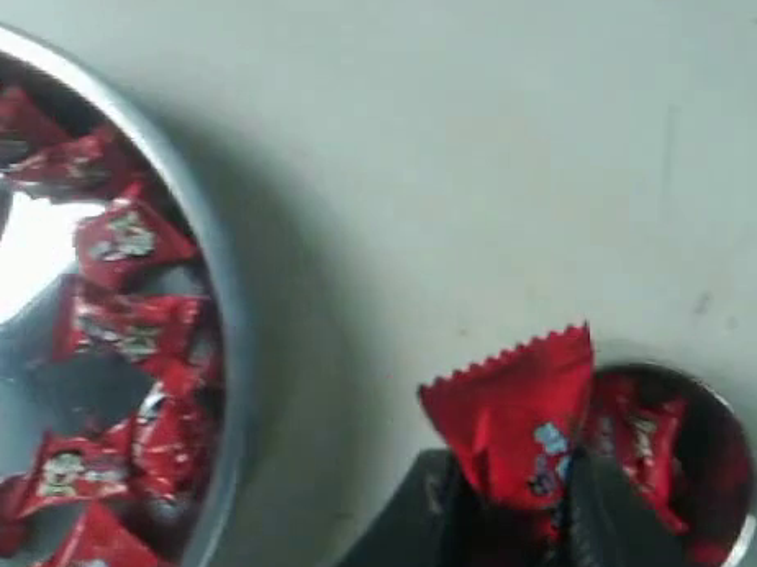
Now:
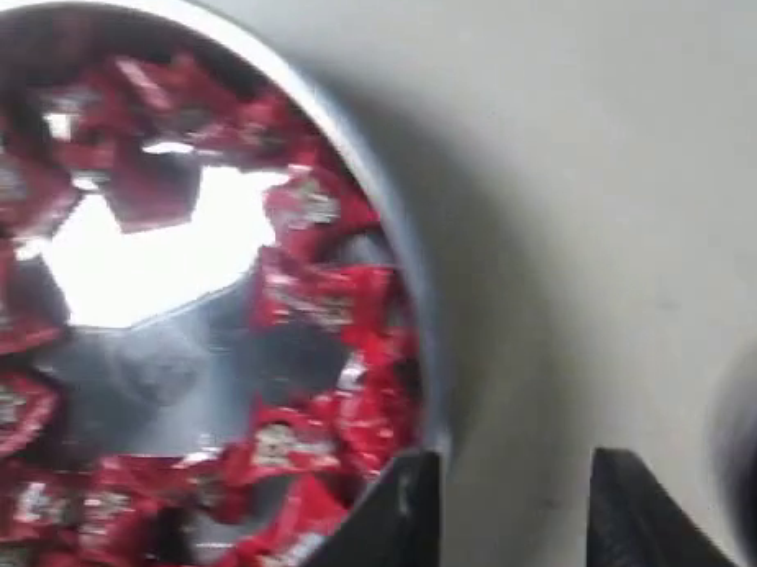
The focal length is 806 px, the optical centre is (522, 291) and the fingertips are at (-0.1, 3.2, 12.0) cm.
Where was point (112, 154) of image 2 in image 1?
out of view
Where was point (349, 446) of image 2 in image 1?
[142, 472]
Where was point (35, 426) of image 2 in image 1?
out of view
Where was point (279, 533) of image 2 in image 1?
[60, 562]
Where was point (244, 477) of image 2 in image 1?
[26, 509]
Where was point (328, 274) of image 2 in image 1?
[136, 304]
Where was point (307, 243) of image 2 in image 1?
[118, 274]
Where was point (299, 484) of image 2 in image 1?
[85, 512]
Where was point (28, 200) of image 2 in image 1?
out of view
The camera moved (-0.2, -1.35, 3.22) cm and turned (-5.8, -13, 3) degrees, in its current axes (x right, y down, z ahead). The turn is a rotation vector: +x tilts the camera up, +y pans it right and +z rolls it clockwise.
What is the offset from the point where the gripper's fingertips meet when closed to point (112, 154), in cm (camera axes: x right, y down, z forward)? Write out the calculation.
Match in image 1: out of view, so can't triangulate
Depth ≈ 26.1 cm
Right of the camera = (x − centre x) × depth / focal length = (112 − 522) × 26.1 / 806 = -13.3 cm
Down from the camera = (y − centre y) × depth / focal length = (154 − 291) × 26.1 / 806 = -4.4 cm
From the fingertips = (right, down, depth) − fingertips = (-13.3, -4.4, 26.1) − (-0.1, 3.2, 12.0) = (-13.2, -7.6, 14.1) cm
Would the fingertips close on that exact spot? no
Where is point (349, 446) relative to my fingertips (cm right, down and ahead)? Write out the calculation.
Match in image 1: (142, 472)
Lens distortion: small
With the camera's turn undone = (142, 472) rotated by (5.8, 13, -3) degrees = (358, 391)
Parallax in y = 391 − 446 = -55 px
Pixels from centre = 391 − 291 = 100 px
Depth = (focal length × move down − pixels from centre × move ahead) / parallax = (806 × (-1.35) − 100 × 3.22) / (-55) = (-1088.1 − 322) / (-55) = -1410.1 / (-55) = 25.6 cm
Right of the camera = (x − centre x) × depth / focal length = (349 − 522) × 25.6 / 806 = -5.5 cm
Down from the camera = (y − centre y) × depth / focal length = (446 − 291) × 25.6 / 806 = 4.9 cm
From the fingertips = (right, down, depth) − fingertips = (-5.5, 4.9, 25.6) − (-0.1, 3.2, 12.0) = (-5.4, 1.7, 13.6) cm
Would the fingertips close on that exact spot? no
